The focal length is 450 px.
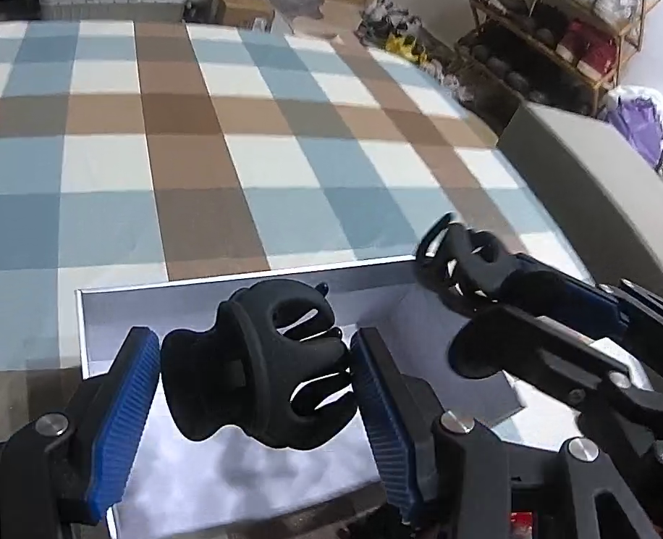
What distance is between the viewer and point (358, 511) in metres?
0.198

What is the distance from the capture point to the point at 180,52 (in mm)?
405

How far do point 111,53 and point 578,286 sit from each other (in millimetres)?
435

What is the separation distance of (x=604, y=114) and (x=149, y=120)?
4.817 ft

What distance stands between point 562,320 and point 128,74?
1.283ft

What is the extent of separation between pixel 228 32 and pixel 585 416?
52.6cm

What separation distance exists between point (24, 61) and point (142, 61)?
122mm

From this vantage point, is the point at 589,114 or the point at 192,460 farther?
the point at 589,114

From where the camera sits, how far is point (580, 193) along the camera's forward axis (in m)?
0.482

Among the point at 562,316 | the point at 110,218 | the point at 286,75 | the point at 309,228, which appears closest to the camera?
the point at 562,316

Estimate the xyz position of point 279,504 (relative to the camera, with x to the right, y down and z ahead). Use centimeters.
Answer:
(-2.0, 11.0, 18.6)

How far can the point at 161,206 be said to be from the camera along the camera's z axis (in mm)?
270

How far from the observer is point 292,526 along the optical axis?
183mm

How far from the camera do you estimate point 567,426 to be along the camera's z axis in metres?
0.279

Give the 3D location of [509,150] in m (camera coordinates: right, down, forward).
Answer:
(0.251, -0.156, 0.567)

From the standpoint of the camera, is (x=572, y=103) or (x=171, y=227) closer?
(x=171, y=227)

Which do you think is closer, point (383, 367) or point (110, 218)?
point (383, 367)

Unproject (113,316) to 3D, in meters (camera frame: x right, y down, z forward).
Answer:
(-0.089, 0.021, 0.169)

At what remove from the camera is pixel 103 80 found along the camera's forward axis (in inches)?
13.16

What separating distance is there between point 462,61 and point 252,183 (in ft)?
5.427

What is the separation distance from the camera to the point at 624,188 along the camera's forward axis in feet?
1.612

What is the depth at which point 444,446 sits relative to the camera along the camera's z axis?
7.8cm

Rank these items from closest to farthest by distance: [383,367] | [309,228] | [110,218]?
[383,367]
[110,218]
[309,228]
